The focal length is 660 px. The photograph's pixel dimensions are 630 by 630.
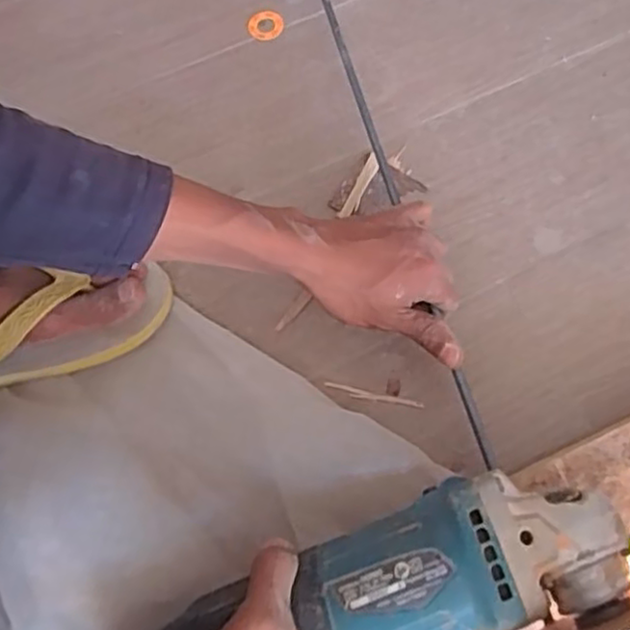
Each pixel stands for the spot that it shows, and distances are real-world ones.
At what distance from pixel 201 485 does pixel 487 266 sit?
0.794 ft

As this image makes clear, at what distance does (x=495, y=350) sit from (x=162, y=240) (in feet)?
0.802

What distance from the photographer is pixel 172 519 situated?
0.454m

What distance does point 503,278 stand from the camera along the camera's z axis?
1.580 feet

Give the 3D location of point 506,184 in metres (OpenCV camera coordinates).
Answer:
(0.152, -0.103, 0.500)

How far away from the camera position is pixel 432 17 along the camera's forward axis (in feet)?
1.802

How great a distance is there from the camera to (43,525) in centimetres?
46.0

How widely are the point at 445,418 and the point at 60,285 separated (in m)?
0.270

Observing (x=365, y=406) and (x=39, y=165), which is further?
(x=365, y=406)

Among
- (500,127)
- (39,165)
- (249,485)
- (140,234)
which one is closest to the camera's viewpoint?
(39,165)

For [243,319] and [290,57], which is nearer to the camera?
[243,319]

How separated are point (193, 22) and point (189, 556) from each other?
0.428m

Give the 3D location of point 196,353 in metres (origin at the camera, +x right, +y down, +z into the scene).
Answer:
(-0.079, 0.021, 0.483)

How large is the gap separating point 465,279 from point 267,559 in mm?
237

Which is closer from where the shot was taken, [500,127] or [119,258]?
[119,258]

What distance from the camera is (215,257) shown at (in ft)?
1.234

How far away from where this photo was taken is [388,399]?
1.542ft

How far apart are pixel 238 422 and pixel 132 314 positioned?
106mm

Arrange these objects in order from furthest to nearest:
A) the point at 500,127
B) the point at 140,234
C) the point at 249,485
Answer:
the point at 500,127
the point at 249,485
the point at 140,234

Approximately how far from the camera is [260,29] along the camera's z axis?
56.5 centimetres

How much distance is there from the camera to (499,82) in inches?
20.73

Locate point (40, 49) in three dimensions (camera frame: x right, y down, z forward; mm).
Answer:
(-250, -246, 597)

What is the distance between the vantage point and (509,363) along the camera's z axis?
46.6cm
